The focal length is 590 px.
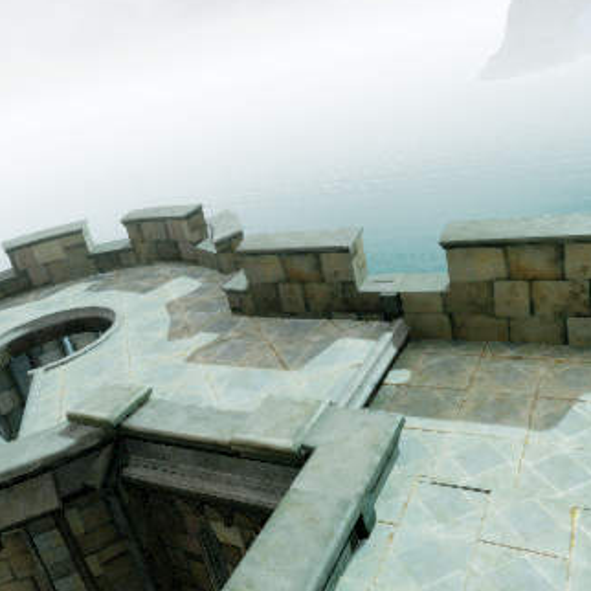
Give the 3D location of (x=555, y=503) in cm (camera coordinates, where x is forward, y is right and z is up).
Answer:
(632, 275, -221)

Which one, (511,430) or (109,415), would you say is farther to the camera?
(109,415)

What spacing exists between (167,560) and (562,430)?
6.86m

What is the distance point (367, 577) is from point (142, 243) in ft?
40.9

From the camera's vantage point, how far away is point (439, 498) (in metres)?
6.77

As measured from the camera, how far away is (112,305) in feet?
46.3

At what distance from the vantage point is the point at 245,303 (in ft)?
38.6

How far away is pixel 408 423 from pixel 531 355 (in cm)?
237

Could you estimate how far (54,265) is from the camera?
1685 centimetres

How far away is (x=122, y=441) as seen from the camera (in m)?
9.13

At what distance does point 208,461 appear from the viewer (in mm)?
8400

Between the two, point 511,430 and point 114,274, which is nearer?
point 511,430

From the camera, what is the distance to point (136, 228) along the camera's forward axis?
1639cm

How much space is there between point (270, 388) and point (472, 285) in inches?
141

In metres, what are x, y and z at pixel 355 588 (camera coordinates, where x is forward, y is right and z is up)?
(5.88, 0.58, -2.90)

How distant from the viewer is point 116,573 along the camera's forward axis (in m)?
9.88

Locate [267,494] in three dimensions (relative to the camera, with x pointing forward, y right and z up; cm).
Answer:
(796, -39, -268)

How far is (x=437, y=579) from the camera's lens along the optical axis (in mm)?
5794

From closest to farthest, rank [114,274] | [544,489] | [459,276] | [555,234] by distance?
[544,489]
[555,234]
[459,276]
[114,274]

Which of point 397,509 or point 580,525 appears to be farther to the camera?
point 397,509

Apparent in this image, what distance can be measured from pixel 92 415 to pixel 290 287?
4193 millimetres

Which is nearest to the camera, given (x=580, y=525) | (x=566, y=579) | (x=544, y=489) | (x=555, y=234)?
(x=566, y=579)

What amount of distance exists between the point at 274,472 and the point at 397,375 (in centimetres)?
262
